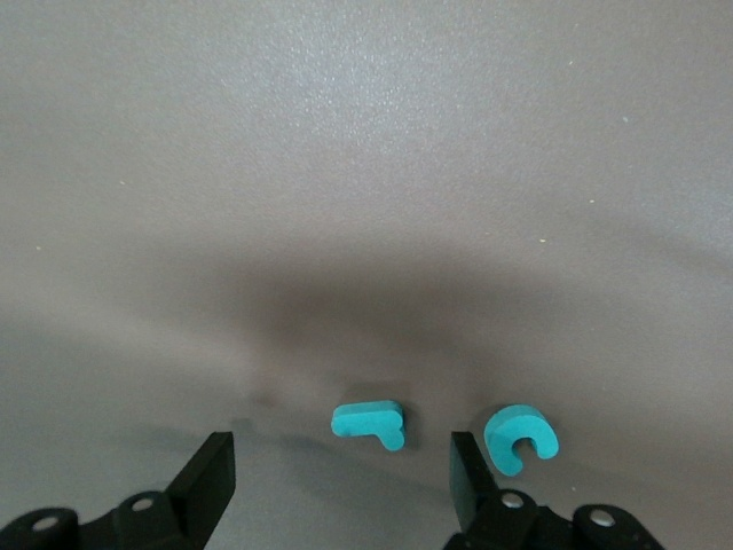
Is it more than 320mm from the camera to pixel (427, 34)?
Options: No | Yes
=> No
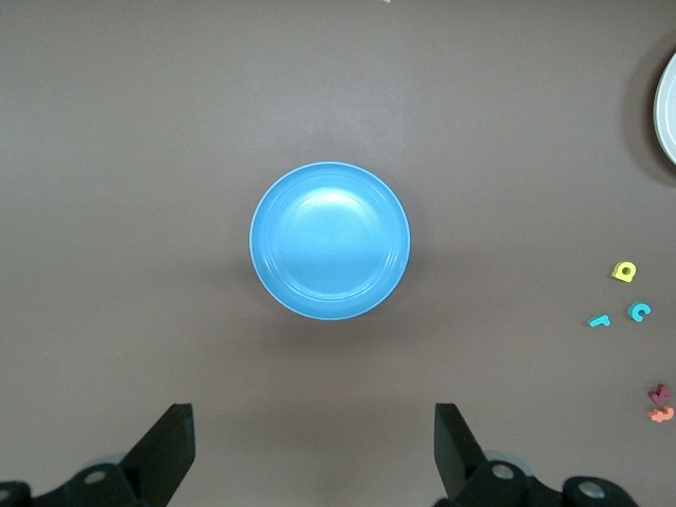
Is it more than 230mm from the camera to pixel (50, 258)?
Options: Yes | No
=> Yes
